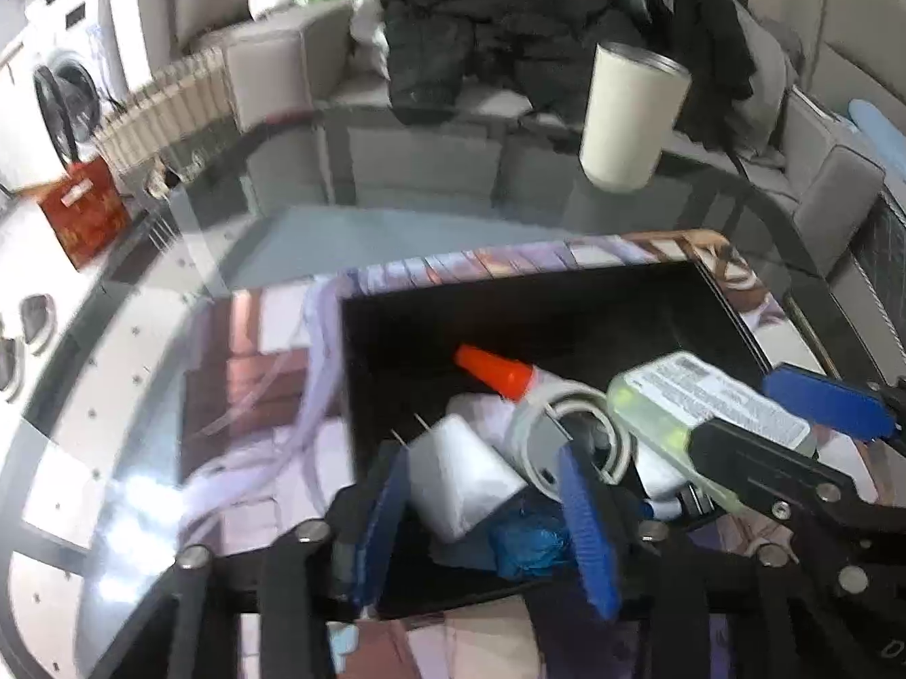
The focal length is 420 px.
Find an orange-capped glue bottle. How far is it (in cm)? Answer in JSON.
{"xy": [494, 367], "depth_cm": 19.1}
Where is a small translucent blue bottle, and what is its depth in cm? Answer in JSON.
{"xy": [532, 540], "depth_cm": 14.4}
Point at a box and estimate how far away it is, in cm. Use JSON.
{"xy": [521, 313], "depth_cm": 19.2}
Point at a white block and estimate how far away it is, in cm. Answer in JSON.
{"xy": [460, 483], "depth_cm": 15.4}
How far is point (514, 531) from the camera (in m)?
0.148
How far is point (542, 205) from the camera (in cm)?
33.9
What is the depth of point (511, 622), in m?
0.151
